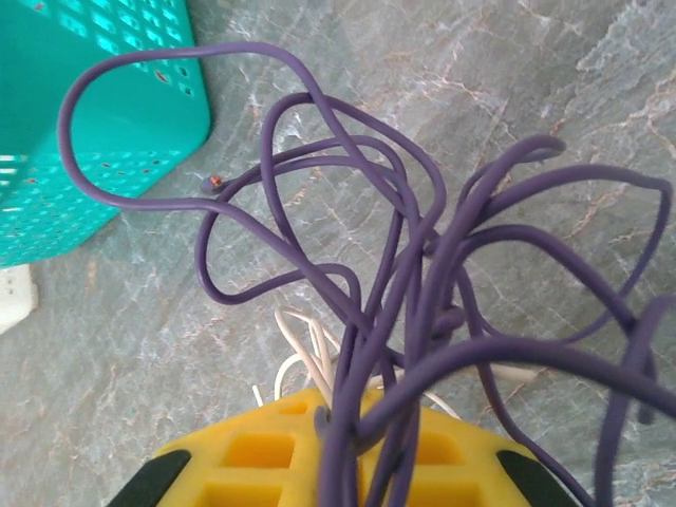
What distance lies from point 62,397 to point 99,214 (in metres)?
0.181

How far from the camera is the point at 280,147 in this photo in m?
0.189

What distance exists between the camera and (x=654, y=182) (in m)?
0.108

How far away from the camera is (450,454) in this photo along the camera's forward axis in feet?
0.225

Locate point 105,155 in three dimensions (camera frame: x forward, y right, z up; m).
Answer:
(0.176, -0.102, 0.040)

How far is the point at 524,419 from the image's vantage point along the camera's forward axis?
128 millimetres

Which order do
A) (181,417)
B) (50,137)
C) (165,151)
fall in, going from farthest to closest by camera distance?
(181,417), (165,151), (50,137)

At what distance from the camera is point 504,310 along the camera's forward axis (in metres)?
0.132

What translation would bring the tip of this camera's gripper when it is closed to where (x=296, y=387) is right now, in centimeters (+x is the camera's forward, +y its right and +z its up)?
(9.0, -2.1, -2.6)

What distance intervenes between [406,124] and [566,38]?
55 mm

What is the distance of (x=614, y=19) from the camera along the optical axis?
0.114 m

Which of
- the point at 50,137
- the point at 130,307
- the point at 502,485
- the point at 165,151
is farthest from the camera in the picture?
the point at 130,307

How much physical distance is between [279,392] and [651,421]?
13.7 cm

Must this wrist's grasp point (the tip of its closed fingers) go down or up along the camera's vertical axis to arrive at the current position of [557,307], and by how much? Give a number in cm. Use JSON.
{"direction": "up", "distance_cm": 1.8}

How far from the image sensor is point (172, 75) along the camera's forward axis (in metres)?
0.191

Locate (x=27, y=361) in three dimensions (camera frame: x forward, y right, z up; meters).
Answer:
(0.377, -0.290, -0.103)

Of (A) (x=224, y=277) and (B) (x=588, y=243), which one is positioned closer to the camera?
(B) (x=588, y=243)

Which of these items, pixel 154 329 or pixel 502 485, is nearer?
pixel 502 485

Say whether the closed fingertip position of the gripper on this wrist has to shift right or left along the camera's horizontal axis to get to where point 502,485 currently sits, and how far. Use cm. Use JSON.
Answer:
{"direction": "right", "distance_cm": 2.1}

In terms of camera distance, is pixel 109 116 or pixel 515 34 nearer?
pixel 515 34

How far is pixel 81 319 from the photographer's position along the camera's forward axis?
1.021 feet

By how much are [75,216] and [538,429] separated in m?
0.250

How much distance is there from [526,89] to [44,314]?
0.400m

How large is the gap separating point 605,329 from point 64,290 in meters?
0.366

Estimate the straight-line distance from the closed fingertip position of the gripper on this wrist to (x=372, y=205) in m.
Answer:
0.086

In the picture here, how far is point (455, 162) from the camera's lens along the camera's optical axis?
141mm

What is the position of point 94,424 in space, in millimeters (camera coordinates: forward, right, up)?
(299, -181, -127)
